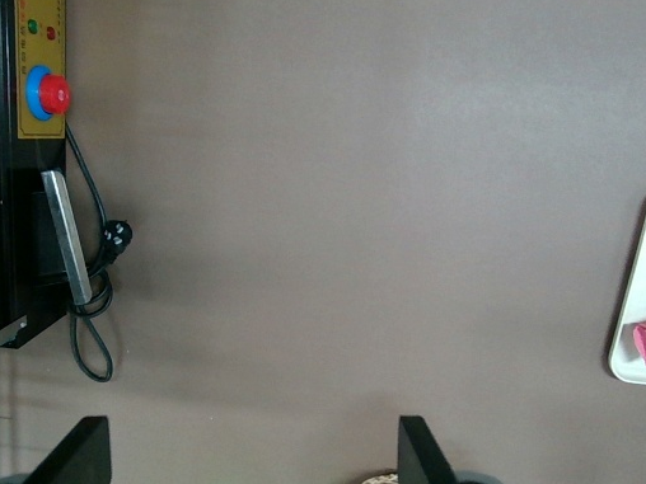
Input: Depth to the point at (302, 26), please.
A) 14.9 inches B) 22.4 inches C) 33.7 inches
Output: B
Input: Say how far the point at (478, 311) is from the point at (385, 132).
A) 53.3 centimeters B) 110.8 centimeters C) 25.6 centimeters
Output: C
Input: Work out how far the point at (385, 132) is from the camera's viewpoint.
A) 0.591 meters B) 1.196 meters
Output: A
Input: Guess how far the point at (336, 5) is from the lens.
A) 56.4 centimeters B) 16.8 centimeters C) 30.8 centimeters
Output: A
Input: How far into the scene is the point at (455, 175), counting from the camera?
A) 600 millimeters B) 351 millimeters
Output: A
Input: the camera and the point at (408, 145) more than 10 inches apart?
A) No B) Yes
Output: B
